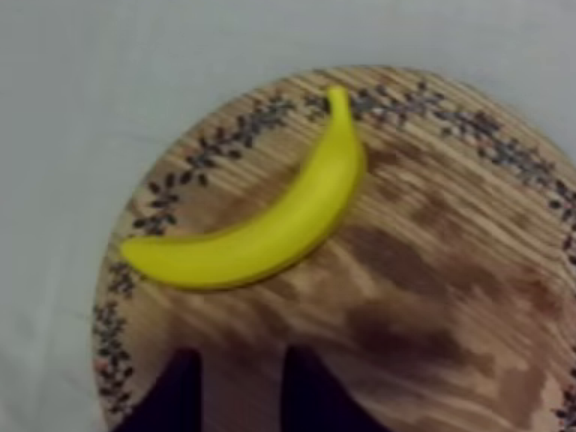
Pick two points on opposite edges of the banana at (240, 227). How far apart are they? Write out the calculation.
True size ≈ 13.8 cm
Opposite edges: (169, 282), (358, 140)
Apparent size = √((358 - 169)² + (282 - 140)²) = 236 px
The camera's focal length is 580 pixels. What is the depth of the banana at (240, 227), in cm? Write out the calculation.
Distance = focal length × true size / apparent size = 580 × 13.8 / 236 = 33.9 cm
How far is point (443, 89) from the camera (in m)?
0.32
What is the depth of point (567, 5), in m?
0.31
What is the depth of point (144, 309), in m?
0.36
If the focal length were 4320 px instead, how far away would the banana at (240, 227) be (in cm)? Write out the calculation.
Distance = focal length × true size / apparent size = 4320 × 13.8 / 236 = 252.6 cm
